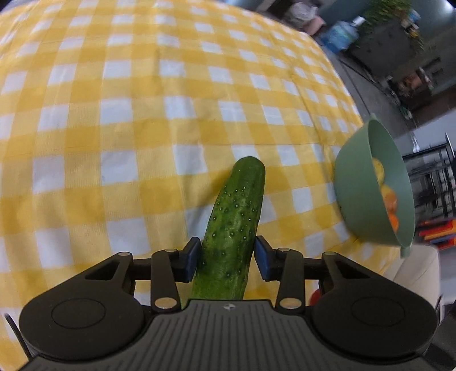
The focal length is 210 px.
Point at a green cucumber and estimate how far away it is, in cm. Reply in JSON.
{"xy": [236, 217], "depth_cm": 13.7}
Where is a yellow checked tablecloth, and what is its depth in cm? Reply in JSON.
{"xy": [114, 114], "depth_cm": 16.1}
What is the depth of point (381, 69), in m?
2.223
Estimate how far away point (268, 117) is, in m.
0.250
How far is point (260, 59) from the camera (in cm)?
28.4
